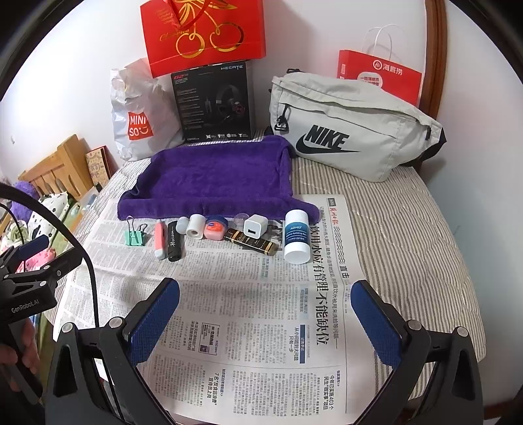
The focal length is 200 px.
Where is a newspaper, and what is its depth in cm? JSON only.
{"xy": [264, 340], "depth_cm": 20.8}
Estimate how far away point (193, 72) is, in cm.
38.9
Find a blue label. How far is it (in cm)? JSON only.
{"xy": [296, 232], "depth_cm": 27.4}
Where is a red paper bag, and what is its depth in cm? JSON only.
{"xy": [402, 81], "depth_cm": 33.7}
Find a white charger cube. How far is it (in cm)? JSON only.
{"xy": [255, 226], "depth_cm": 29.3}
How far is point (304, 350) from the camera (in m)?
0.198
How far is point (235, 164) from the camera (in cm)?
44.7
